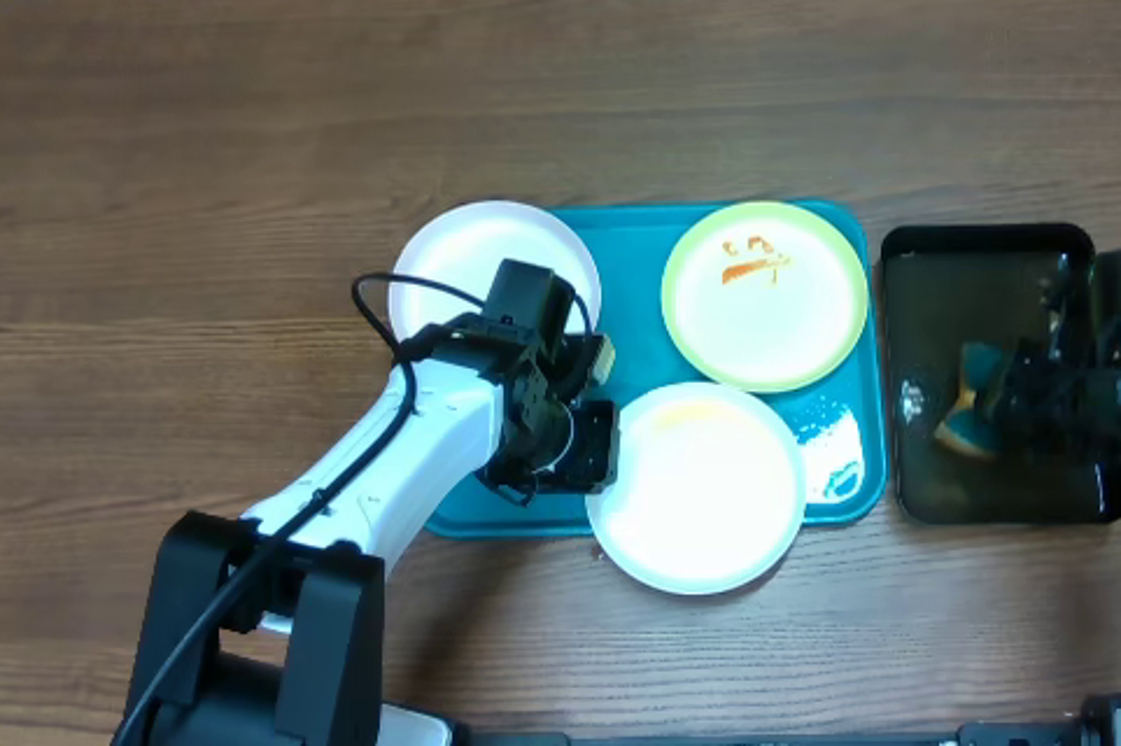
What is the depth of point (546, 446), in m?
0.751
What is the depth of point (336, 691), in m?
0.434
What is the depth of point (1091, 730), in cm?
69.6
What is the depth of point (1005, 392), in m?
0.784
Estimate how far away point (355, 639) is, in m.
0.437
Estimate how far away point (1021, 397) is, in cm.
78.8
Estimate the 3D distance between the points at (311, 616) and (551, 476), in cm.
35.5
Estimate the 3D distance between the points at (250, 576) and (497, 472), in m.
0.338
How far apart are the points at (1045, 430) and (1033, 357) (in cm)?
5.4
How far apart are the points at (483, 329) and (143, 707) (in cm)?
32.1
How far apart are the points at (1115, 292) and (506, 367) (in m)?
0.405
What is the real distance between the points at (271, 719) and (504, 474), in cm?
36.5
